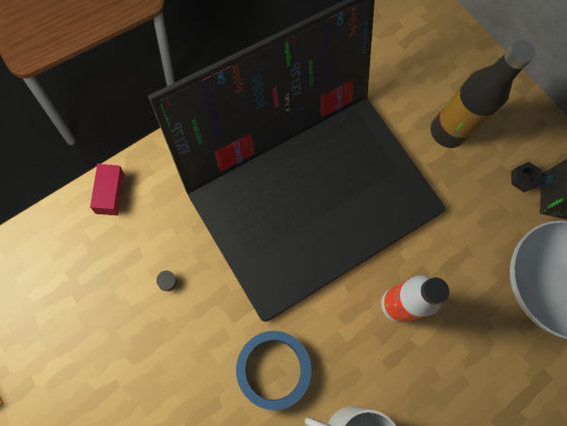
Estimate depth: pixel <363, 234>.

0.800 m.

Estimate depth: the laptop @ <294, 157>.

0.822 m.

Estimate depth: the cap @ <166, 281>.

0.745 m.

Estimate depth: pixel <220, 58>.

1.911 m.

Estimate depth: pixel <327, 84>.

0.783 m.

